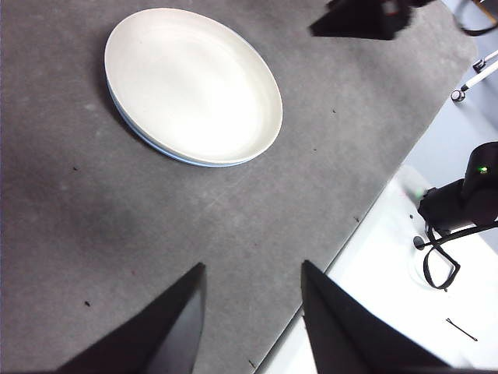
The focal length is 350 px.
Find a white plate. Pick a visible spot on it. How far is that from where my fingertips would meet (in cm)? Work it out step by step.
Where the fingertips would meet: pixel (257, 272), depth ≈ 12.3 cm
White plate: pixel (194, 81), depth ≈ 41.9 cm
Ahead = object depth - fingertip depth = 41.9 - 12.3 = 29.6 cm
Right of the fingertips ≈ -7.2 cm
Down from the fingertips ≈ -15.5 cm
Distance = √(ahead² + right² + down²) = √(29.6² + (-7.2)² + (-15.5)²) = 34.2 cm
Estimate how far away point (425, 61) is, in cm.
66.7
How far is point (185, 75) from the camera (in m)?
0.416
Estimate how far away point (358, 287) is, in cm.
41.9
